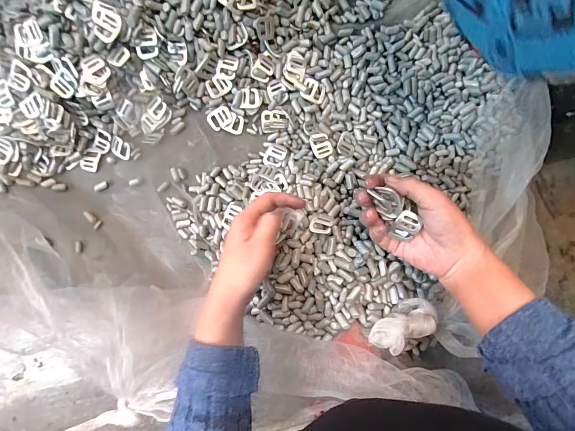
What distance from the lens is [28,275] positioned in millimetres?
338

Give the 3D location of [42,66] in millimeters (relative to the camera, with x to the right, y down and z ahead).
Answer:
(-304, -185, 388)

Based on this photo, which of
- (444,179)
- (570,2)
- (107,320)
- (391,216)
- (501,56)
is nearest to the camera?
(570,2)

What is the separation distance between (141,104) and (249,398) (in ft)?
1.27

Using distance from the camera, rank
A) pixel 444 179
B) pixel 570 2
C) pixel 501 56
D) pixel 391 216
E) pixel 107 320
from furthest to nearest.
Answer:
1. pixel 444 179
2. pixel 107 320
3. pixel 391 216
4. pixel 501 56
5. pixel 570 2

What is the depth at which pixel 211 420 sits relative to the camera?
25.3 cm

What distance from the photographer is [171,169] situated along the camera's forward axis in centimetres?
43.1

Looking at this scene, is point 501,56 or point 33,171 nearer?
point 501,56

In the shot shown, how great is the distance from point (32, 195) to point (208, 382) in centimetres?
38.6

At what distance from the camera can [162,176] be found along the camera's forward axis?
0.44 metres

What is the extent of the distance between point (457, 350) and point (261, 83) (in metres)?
0.41

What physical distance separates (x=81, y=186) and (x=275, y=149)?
27.9cm

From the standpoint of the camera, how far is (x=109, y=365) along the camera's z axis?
0.34 metres

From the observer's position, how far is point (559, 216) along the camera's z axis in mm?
436

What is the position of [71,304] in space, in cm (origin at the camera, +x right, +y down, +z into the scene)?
(-24.8, 10.2, 35.9)

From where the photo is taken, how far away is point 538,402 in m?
0.25

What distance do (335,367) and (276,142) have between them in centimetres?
28.8

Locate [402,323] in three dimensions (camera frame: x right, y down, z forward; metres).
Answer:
(0.127, 0.120, 0.347)

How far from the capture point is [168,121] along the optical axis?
0.43 metres

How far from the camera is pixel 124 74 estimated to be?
1.335 feet

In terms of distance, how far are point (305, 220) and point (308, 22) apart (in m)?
0.27

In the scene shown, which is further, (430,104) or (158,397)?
(430,104)

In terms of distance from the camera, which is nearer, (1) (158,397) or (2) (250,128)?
(1) (158,397)
